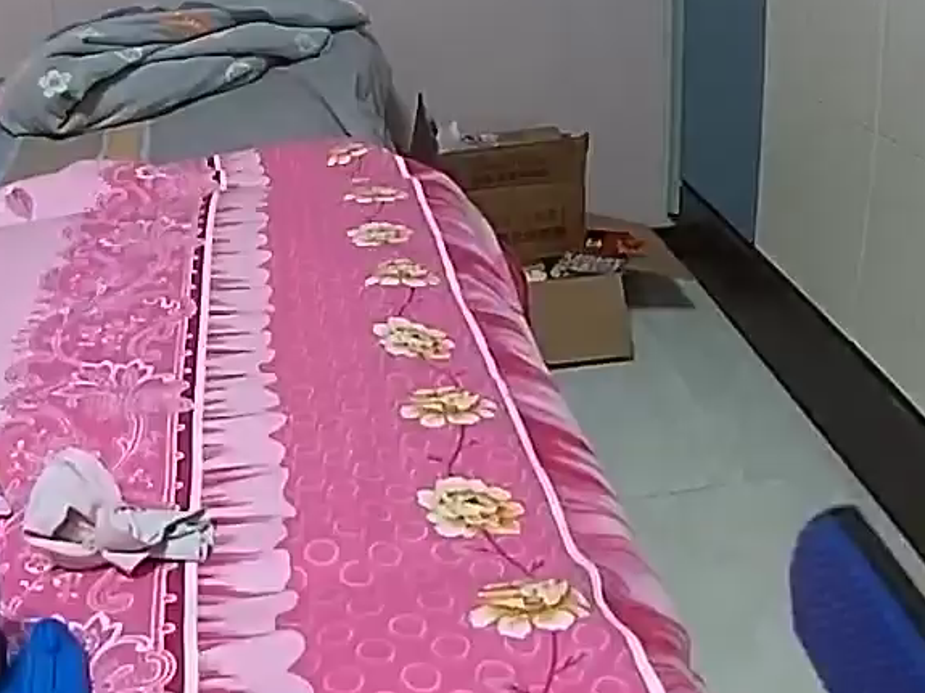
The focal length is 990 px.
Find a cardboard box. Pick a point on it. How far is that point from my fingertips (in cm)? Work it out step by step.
Where the fingertips would meet: at (401, 525), depth ≈ 12.9 cm
Cardboard box: at (520, 177), depth ≈ 169.4 cm
Ahead = object depth - fingertip depth = 169.4 - 12.9 = 156.5 cm
Right of the fingertips ≈ 21.8 cm
Down from the fingertips ≈ -16.4 cm
Total distance = √(ahead² + right² + down²) = √(156.5² + 21.8² + (-16.4)²) = 158.9 cm
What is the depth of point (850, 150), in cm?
129.2
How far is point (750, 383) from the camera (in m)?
1.621
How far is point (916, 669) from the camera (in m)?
0.076
